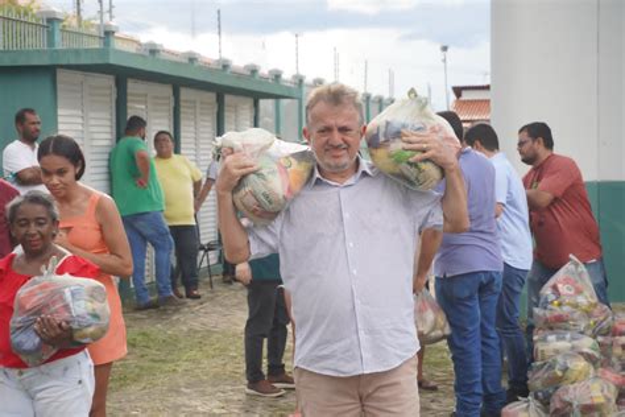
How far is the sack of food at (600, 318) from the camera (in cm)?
645.7
